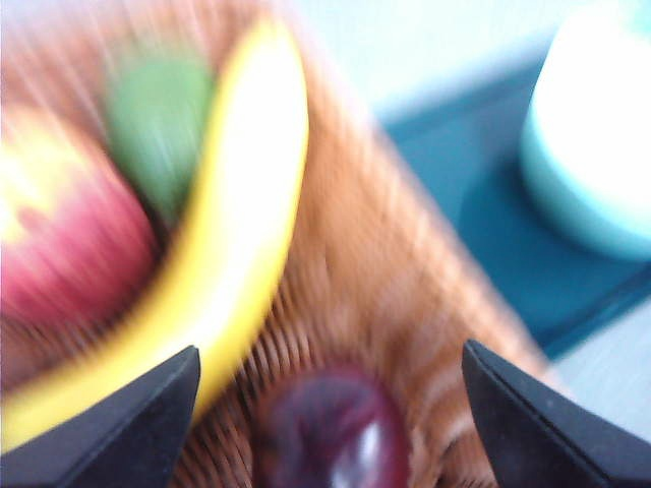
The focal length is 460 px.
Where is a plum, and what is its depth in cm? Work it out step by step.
Position in the image: (329, 429)
Edge pixels: (254, 426), (403, 426)
Apparent size = 403 - 254 = 149 px
Physical size ≈ 5.2 cm
Distance = focal length × physical size / apparent size = 460 × 5.2 / 149 = 16.1 cm
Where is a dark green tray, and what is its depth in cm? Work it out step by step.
Position in the image: (460, 144)
Edge pixels: (466, 94), (588, 333)
Apparent size = √((588 - 466)² + (333 - 94)²) = 268 px
Physical size ≈ 15.7 cm
Distance = focal length × physical size / apparent size = 460 × 15.7 / 268 = 26.9 cm
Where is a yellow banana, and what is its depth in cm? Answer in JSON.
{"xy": [209, 297], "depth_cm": 17.7}
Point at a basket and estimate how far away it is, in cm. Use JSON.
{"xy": [382, 290], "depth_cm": 20.5}
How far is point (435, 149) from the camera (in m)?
0.27
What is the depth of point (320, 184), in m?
0.22
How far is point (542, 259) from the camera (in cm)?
24.6
